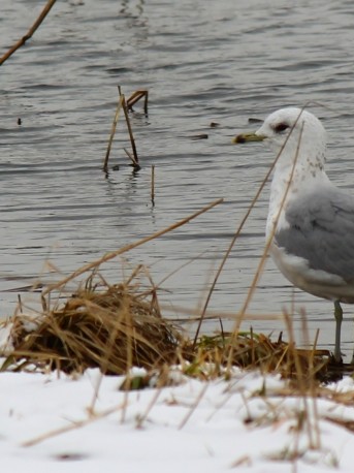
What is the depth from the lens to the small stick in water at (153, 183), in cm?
1985.9
